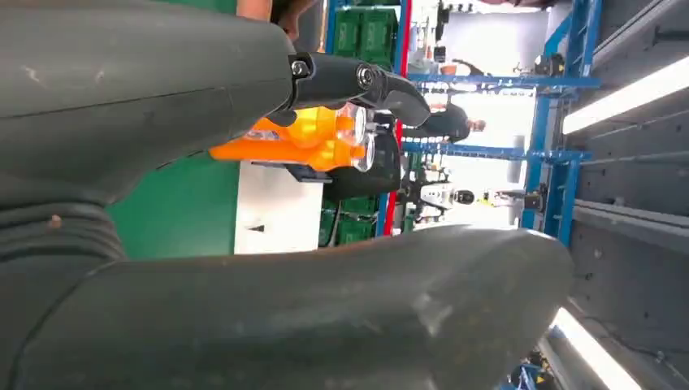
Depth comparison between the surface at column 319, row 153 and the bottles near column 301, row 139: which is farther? surface at column 319, row 153
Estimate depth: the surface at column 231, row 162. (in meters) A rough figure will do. 0.71
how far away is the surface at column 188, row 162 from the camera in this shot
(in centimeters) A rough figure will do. 58
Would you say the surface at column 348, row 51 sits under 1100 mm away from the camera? No.
